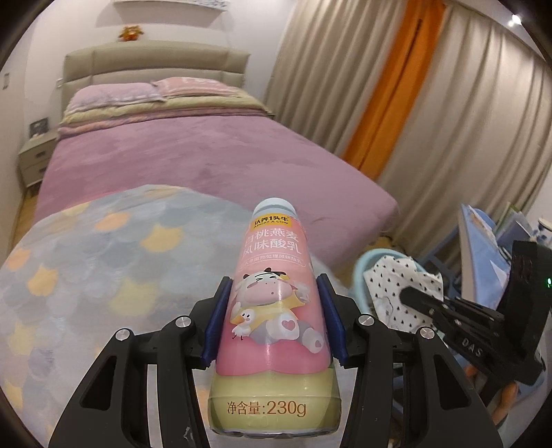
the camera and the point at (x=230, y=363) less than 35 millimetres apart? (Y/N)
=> N
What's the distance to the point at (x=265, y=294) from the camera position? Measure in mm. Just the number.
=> 90
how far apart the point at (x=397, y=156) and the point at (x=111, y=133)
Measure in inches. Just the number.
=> 81.8
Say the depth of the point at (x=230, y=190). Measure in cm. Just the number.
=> 72.0
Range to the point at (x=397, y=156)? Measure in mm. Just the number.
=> 1530
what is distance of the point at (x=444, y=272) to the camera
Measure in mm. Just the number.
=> 1455
